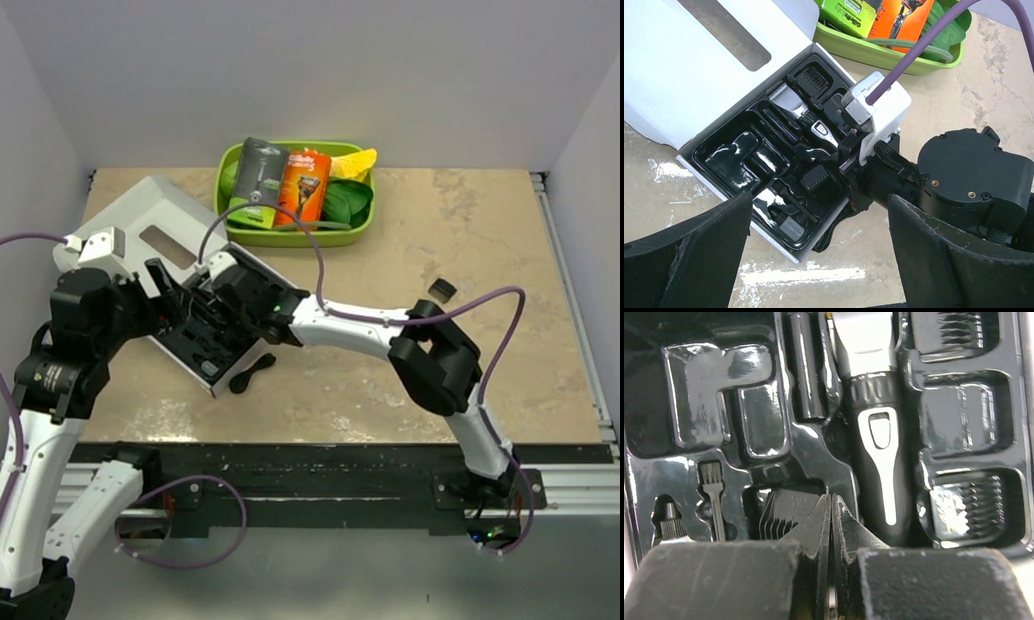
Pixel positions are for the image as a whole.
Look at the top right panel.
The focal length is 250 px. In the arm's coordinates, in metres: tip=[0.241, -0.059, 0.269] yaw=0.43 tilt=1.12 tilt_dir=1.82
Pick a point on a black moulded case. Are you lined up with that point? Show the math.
Black moulded case: at (726, 157)
Spot straight below the gripper: (771, 209)
Error right in the image ≈ -0.065 m
Error up in the image ≈ 0.074 m
Image right, in the arm's axes = (cos(yaw), sin(yaw)) = (cos(0.43), sin(0.43)) = (0.909, 0.417)
Image up, in the arm's axes = (-sin(yaw), cos(yaw)) = (-0.417, 0.909)
Move = error right × image right + error up × image up = -0.065 × (0.909, 0.417) + 0.074 × (-0.417, 0.909) = (-0.090, 0.040) m
New position = tip + move = (0.241, -0.059) + (-0.090, 0.040) = (0.151, -0.019) m
Length of the move = √((-0.090)² + 0.040²) = 0.098 m
Lined up (within 0.02 m)? 0.098 ≥ 0.02, so no
